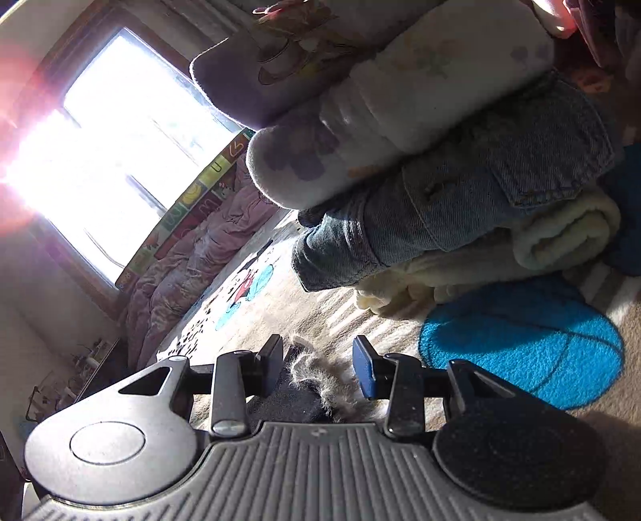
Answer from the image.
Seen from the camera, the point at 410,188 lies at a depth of 5.7 inches.
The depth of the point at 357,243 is 6.8 inches.
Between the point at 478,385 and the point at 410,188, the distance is 4.2 inches.
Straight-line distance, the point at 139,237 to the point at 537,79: 74.7 inches.
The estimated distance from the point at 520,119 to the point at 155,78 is 77.6 inches.
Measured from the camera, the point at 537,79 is 3.6 inches away.
